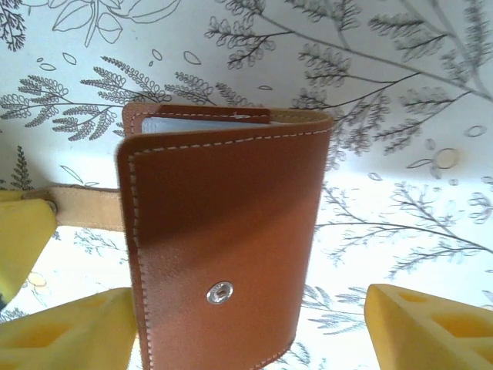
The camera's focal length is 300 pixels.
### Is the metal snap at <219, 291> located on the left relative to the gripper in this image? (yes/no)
yes

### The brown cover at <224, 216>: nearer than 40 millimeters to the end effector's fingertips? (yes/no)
yes

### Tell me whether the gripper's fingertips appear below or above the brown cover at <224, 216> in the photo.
below

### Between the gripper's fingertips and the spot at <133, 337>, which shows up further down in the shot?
the spot at <133, 337>

